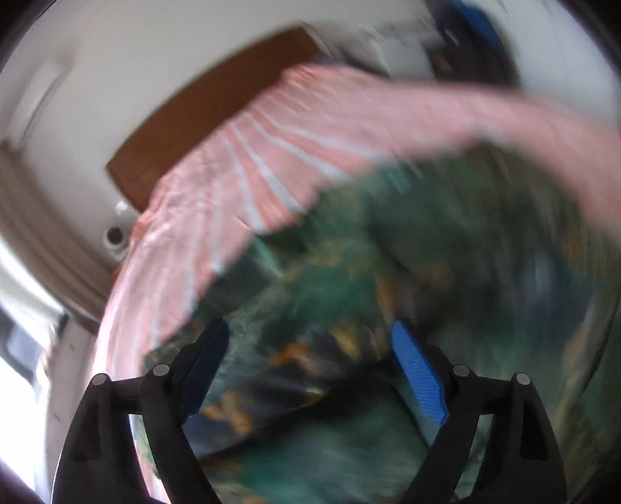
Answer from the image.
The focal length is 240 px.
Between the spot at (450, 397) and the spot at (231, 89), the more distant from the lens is the spot at (231, 89).
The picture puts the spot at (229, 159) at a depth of 44 in.
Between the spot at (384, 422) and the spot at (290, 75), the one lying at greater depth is the spot at (290, 75).
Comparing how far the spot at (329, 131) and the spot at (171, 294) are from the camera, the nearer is the spot at (171, 294).
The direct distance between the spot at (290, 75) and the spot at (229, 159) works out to 33 in.
